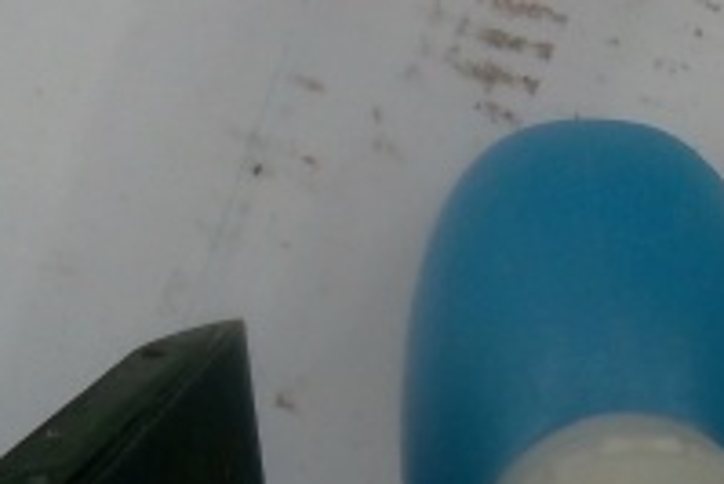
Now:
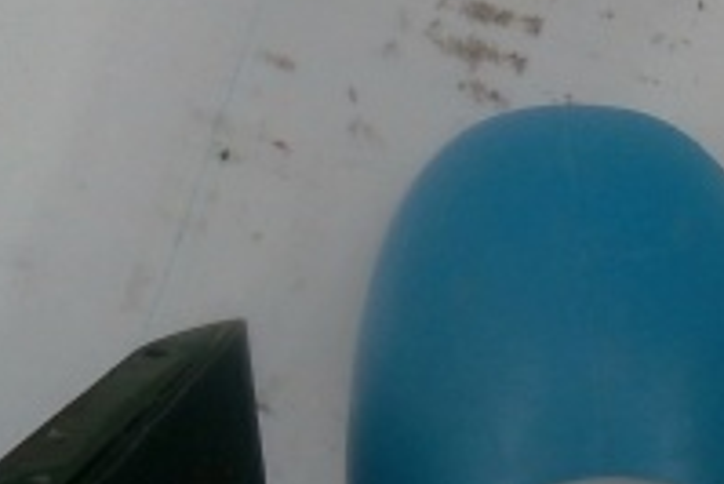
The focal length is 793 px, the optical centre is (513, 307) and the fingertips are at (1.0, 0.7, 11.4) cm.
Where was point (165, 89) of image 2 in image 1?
[202, 108]
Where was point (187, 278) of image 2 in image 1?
[221, 283]
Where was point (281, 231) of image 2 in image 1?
[309, 240]
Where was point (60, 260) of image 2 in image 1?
[101, 266]
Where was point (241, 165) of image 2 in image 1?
[273, 179]
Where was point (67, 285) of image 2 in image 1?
[107, 290]
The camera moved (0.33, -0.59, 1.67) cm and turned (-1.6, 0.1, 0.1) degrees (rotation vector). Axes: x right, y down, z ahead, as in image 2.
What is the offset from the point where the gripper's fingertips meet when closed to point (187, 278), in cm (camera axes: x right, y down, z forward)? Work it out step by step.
Match in image 1: (221, 283)
Lens distortion: small
Corrected for the turn = (221, 283) rotated by (1.6, -0.1, -0.1) degrees = (219, 261)
Disparity in x = 219 - 187 = 32 px
Pixels from centre = 219 - 513 = -294 px
Depth = (focal length · move right - pixels from centre · move ahead) / disparity = (793 · 0.33 - (-294) · 1.67) / 32 = (261.69 - (-490.98)) / 32 = 752.67 / 32 = 23.5 cm
Right of the camera = (x - centre x) · depth / focal length = (187 - 513) · 23.5 / 793 = -9.7 cm
Down from the camera = (y - centre y) · depth / focal length = (278 - 307) · 23.5 / 793 = -0.9 cm
Offset = (right, down, depth) - fingertips = (-9.7, -0.9, 23.5) - (1.0, 0.7, 11.4) = (-10.7, -1.6, 12.1) cm
Between the fingers? no
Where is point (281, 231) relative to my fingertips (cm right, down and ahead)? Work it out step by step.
Match in image 1: (309, 240)
Lens distortion: small
Corrected for the turn = (309, 240) rotated by (1.6, -0.1, -0.1) degrees = (307, 218)
Disparity in x = 307 - 281 = 26 px
Pixels from centre = 307 - 513 = -206 px
Depth = (focal length · move right - pixels from centre · move ahead) / disparity = (793 · 0.33 - (-206) · 1.67) / 26 = (261.69 - (-344.02)) / 26 = 605.71 / 26 = 23.3 cm
Right of the camera = (x - centre x) · depth / focal length = (281 - 513) · 23.3 / 793 = -6.8 cm
Down from the camera = (y - centre y) · depth / focal length = (231 - 307) · 23.3 / 793 = -2.2 cm
Offset = (right, down, depth) - fingertips = (-6.8, -2.2, 23.3) - (1.0, 0.7, 11.4) = (-7.8, -2.9, 11.9) cm
Between the fingers? no
